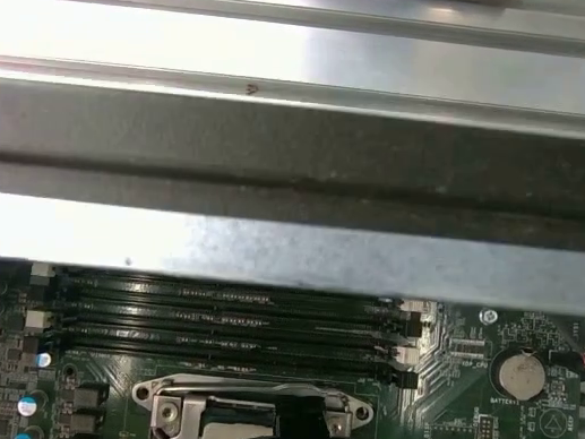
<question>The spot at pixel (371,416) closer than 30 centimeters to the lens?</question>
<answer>yes</answer>
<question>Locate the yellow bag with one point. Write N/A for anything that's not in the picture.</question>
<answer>N/A</answer>
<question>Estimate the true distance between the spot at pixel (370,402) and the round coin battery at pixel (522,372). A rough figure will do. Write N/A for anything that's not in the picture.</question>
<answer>7 centimeters</answer>
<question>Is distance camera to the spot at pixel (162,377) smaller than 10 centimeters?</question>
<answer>no</answer>
